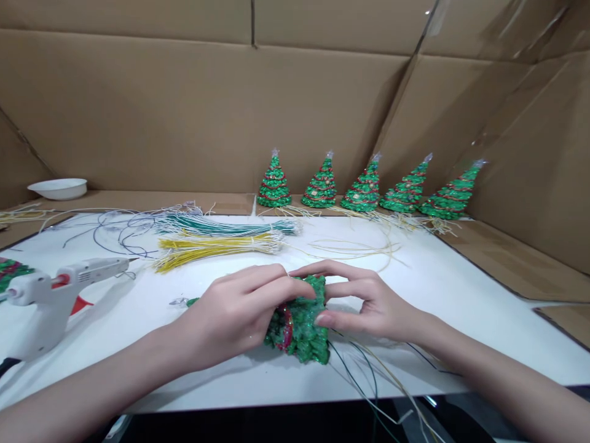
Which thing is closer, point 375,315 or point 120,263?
point 375,315

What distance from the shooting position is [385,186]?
67.9 centimetres

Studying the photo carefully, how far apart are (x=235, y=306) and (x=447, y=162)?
81.7cm

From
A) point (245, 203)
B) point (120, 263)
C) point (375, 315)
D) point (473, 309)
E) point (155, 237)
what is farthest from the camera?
point (245, 203)

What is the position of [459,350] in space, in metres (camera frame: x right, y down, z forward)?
(0.145, 0.152, 0.188)

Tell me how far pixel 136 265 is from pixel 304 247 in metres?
0.298

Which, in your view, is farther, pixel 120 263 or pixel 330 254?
pixel 330 254

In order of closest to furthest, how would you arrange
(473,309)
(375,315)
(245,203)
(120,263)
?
(375,315) < (120,263) < (473,309) < (245,203)

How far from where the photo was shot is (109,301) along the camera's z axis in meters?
0.236

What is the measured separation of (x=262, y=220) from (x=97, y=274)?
31.9 cm

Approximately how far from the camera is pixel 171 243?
30.1 cm

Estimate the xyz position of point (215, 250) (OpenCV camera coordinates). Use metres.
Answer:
(-0.140, 0.068, 0.327)

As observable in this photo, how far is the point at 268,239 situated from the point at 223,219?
0.173 meters

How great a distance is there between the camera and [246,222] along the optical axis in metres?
0.457

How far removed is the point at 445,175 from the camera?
698mm

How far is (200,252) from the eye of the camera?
319 mm

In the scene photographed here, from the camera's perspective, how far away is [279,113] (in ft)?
1.687

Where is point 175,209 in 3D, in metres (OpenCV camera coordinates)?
(-0.306, -0.041, 0.462)

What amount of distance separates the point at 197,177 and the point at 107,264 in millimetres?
434

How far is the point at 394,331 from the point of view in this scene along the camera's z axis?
0.569 ft

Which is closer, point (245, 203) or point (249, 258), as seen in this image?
point (249, 258)

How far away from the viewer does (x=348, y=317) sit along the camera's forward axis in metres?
0.166

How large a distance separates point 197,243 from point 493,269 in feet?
1.751
